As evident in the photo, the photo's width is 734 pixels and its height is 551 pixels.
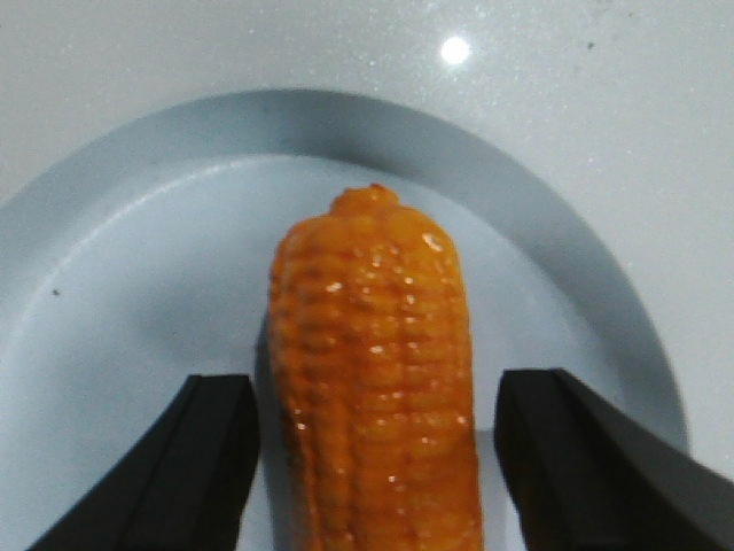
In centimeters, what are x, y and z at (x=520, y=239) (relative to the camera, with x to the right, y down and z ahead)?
(4.2, -0.6, 15.3)

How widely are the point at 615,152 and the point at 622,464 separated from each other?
0.10 m

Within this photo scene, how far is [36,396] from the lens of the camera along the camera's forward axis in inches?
5.51

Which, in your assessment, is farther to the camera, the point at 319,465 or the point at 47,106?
the point at 47,106

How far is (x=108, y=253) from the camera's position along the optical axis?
0.476 feet

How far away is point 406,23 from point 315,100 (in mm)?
42

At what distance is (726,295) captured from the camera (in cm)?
15.6

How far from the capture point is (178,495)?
0.257 feet

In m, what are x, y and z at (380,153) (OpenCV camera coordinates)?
(0.004, -0.029, 0.148)

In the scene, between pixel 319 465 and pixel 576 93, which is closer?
pixel 319 465

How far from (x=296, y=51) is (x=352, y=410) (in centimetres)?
9.9

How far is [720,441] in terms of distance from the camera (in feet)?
0.50

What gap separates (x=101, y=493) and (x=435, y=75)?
5.03 inches

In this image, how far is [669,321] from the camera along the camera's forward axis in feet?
0.51

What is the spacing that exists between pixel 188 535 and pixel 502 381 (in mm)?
64

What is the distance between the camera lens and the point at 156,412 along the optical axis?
142mm

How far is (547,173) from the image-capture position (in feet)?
0.51

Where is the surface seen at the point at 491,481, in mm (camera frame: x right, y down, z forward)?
(33, 56, 145)

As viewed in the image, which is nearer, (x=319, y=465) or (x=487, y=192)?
(x=319, y=465)

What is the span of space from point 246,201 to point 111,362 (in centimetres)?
5.2

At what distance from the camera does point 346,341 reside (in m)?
0.11
